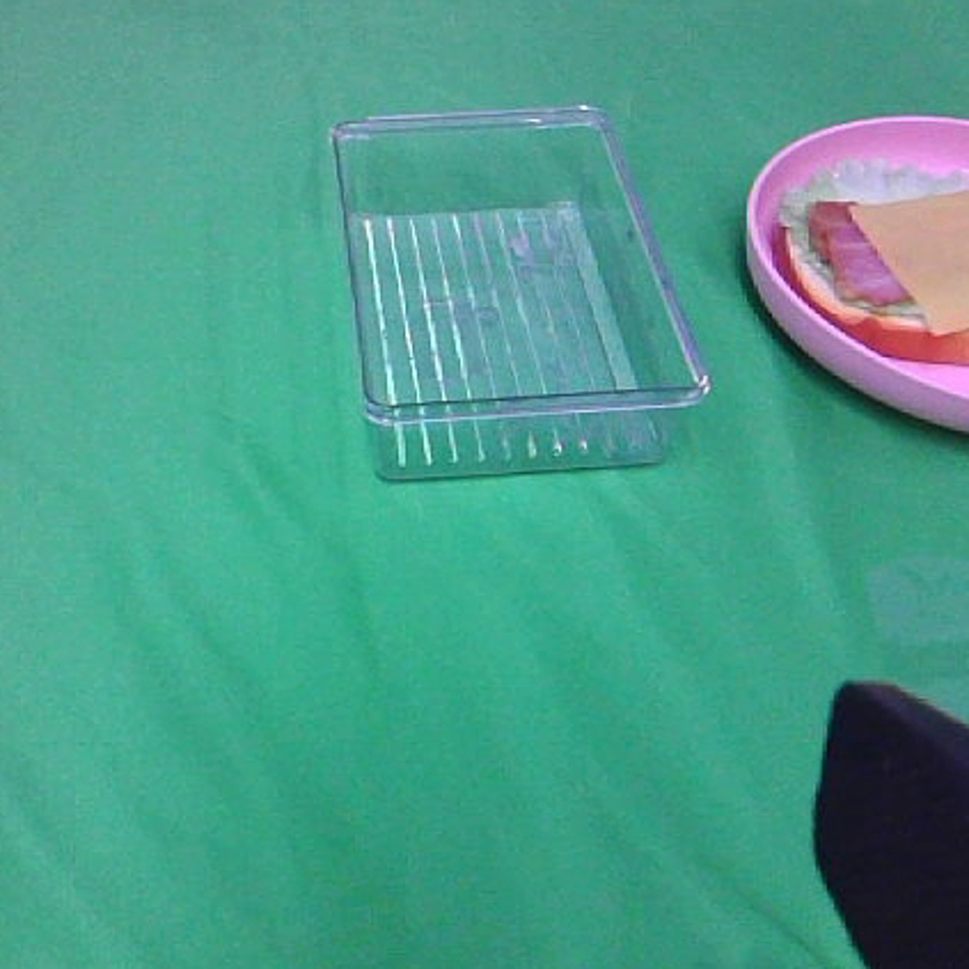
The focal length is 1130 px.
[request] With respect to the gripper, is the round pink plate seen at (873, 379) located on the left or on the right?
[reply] From what I can see, right.
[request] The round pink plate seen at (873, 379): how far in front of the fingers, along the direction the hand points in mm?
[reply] Around 352 millimeters to go.
